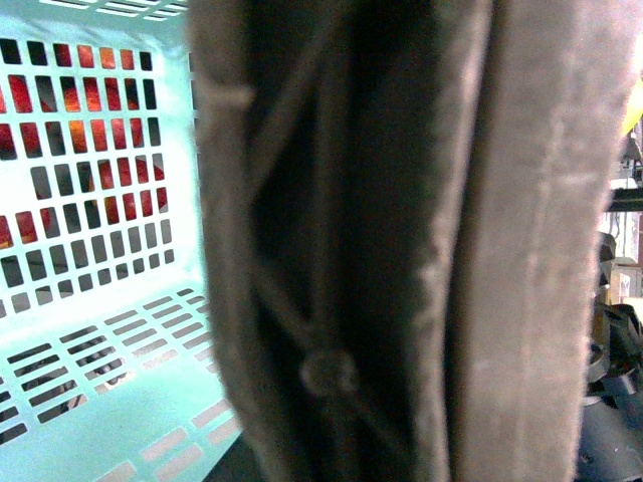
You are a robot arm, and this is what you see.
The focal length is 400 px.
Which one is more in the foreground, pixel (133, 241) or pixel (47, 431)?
pixel (47, 431)
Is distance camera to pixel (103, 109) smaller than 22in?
yes
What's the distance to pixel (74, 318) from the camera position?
11.6in
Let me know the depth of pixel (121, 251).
12.2in
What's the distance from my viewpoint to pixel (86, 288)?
11.9in
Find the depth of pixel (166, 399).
9.7in
